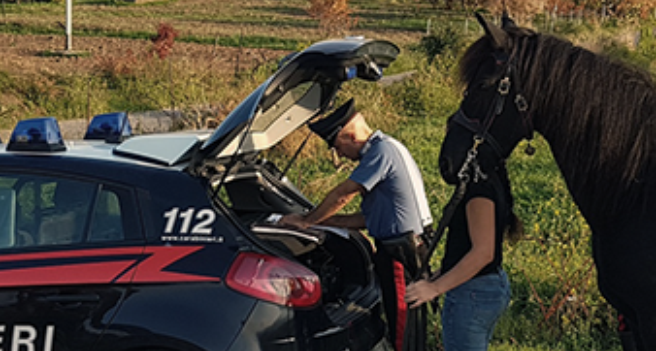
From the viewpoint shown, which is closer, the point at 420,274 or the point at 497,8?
the point at 420,274

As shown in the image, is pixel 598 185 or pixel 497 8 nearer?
pixel 598 185

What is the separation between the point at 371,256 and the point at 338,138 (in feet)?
2.24

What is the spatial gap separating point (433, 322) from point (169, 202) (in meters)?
3.30

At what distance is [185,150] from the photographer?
5661 mm

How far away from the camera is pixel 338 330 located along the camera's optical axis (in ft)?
17.8

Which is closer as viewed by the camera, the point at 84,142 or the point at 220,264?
the point at 220,264

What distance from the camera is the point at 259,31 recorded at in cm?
3569

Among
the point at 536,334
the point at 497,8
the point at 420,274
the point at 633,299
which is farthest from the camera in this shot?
the point at 497,8

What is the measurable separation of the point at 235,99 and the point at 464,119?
505 inches

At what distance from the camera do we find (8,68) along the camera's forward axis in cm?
2455

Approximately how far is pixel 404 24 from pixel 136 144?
1359 inches

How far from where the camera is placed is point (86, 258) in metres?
5.26

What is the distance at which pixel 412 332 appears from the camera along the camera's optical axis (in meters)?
6.06

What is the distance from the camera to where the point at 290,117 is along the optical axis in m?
5.94

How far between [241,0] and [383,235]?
142ft

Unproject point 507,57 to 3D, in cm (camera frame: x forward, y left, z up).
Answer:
(484, -72, 47)

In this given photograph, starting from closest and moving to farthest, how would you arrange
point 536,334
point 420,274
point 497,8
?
point 420,274, point 536,334, point 497,8

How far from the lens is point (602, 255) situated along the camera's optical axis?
4940mm

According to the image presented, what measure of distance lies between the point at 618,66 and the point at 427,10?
41.6 m

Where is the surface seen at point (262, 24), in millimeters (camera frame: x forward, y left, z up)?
(38263, 2107, 4869)

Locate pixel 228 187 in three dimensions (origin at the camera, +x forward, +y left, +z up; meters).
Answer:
(6.25, 0.53, -0.06)

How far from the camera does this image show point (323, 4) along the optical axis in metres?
31.3
